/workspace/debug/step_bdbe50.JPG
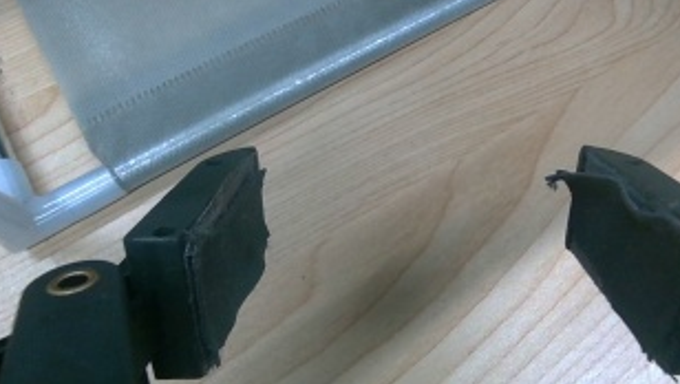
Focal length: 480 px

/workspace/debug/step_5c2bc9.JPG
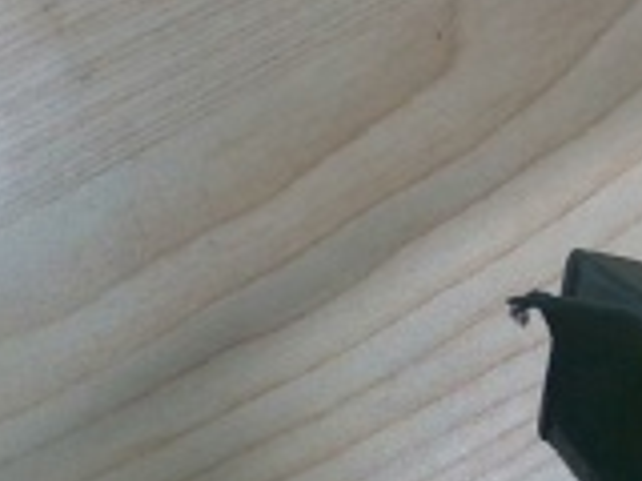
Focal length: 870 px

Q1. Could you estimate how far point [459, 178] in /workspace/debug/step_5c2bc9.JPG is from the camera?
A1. 16.7 cm

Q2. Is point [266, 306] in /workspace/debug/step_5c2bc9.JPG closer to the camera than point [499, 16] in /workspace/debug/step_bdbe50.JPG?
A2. yep

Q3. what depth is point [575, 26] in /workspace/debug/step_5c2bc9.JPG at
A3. 17.8 cm

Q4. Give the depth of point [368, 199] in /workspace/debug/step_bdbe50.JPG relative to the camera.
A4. 15.7 cm

